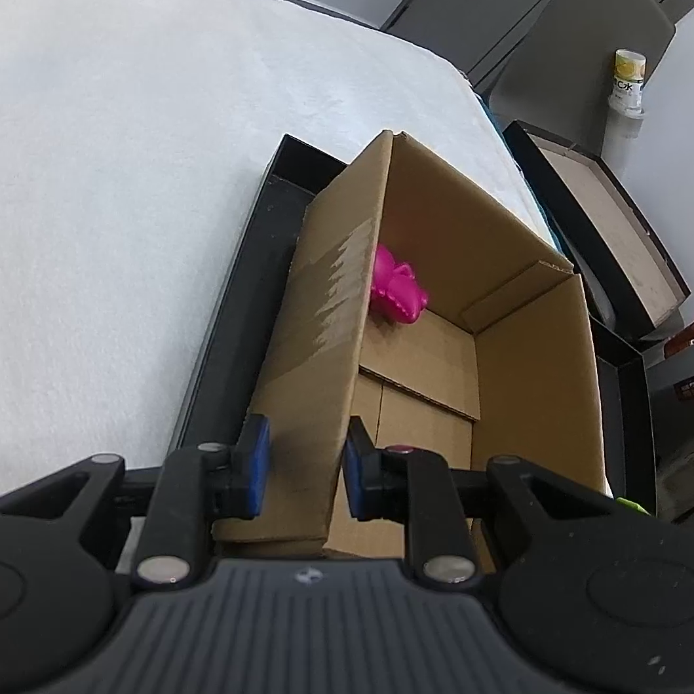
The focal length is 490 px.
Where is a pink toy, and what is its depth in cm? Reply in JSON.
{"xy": [397, 283], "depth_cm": 26.2}
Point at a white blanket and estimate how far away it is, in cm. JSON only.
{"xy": [17, 168], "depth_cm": 22.5}
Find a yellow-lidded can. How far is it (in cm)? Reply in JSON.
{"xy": [628, 76], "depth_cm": 66.0}
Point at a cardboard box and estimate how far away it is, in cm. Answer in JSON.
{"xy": [535, 372], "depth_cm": 26.1}
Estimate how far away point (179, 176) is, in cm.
27.8
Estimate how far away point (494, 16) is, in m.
1.061
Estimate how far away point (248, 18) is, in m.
0.402
